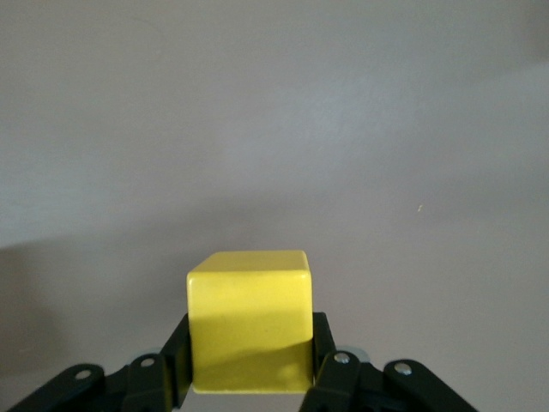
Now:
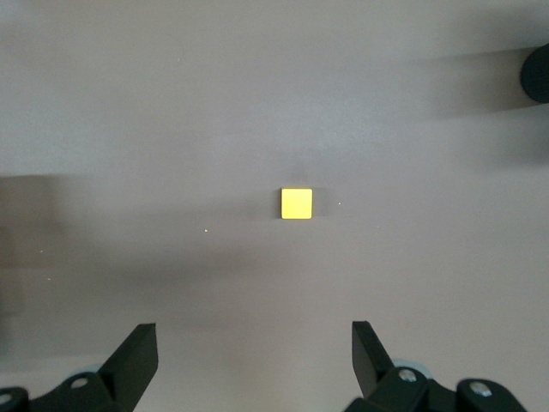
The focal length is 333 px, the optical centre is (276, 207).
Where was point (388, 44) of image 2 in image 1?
out of view
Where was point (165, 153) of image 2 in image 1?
[166, 186]
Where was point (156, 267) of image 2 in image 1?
hidden
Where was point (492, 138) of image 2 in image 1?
out of view
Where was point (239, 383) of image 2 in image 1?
out of view
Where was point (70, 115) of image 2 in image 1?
[26, 158]
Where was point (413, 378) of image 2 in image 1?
on the gripper
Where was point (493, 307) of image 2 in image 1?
out of view
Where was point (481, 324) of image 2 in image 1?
out of view
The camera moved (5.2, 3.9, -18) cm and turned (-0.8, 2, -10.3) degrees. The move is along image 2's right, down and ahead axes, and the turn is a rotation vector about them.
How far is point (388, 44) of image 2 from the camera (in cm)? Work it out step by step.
In image 1: out of view, so can't triangulate
Depth by eye ≈ 55.3 cm
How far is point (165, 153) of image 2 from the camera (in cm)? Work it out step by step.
In image 1: (166, 186)
Lens distortion: small
Without the rotation = (166, 186) rotated by (0.8, -2, 10.3) degrees = (159, 160)
Disparity in y = 160 - 153 = 7 px, too small to triangulate
Depth by eye ≈ 58.6 cm
